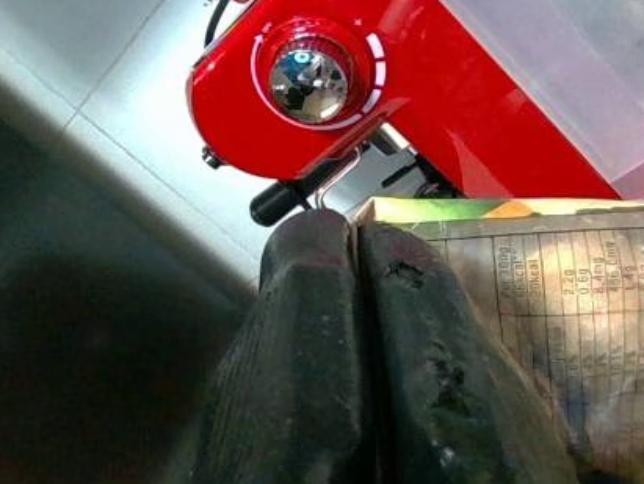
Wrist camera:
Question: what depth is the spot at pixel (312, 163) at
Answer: 356 mm

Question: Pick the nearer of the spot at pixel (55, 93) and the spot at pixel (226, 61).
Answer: The spot at pixel (226, 61)

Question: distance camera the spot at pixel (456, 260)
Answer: 108 mm

